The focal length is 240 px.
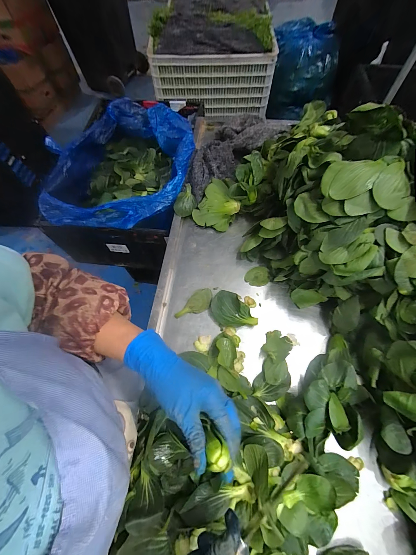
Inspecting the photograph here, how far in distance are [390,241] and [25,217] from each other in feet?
5.733

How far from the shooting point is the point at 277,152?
0.540 meters

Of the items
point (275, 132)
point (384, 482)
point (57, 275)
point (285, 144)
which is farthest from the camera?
point (275, 132)

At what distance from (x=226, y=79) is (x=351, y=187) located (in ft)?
3.997

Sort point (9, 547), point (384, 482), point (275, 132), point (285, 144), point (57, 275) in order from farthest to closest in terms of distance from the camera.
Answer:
point (275, 132) → point (285, 144) → point (384, 482) → point (57, 275) → point (9, 547)

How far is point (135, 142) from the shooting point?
90.5cm

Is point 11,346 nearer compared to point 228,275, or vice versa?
point 11,346

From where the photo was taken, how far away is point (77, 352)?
0.299 meters

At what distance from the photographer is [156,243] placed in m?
0.676

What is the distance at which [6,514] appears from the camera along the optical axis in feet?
0.485

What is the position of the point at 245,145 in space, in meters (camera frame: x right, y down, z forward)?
(0.103, -0.365, 0.654)

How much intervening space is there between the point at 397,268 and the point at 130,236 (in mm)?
603

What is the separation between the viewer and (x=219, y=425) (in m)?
0.250

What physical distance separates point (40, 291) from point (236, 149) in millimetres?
609

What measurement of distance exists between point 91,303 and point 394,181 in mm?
470

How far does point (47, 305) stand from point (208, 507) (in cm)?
35.7

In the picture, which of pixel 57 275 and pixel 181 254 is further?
pixel 181 254

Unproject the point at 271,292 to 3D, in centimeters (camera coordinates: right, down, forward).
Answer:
(13.8, 3.4, 51.8)

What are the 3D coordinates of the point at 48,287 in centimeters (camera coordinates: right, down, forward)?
(-20.0, 1.2, 29.5)

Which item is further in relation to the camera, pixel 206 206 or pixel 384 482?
pixel 206 206

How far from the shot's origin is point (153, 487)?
35.2cm

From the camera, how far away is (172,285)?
52.6cm

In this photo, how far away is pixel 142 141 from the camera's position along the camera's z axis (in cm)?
88.9
